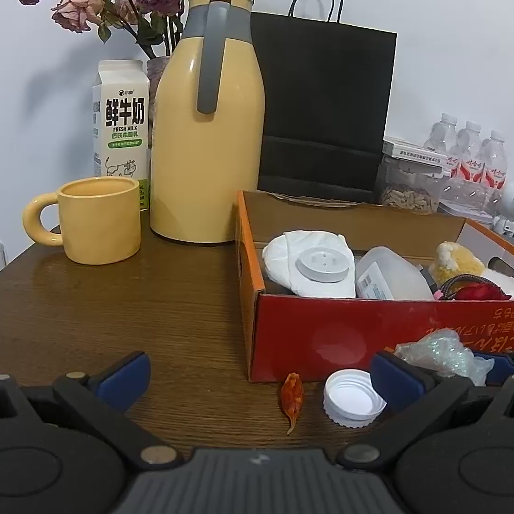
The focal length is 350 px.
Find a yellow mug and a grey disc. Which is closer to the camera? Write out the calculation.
Yellow mug: pixel (99, 219), depth ≈ 32.1 cm
Grey disc: pixel (319, 263), depth ≈ 26.5 cm
Compare the depths: 26.5 < 32.1
Closer to the camera: grey disc
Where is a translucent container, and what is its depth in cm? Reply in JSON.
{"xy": [388, 274], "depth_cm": 24.8}
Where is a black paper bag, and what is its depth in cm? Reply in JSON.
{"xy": [323, 108], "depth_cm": 47.6}
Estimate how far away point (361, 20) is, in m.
0.494
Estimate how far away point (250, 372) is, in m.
0.217
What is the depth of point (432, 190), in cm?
50.5
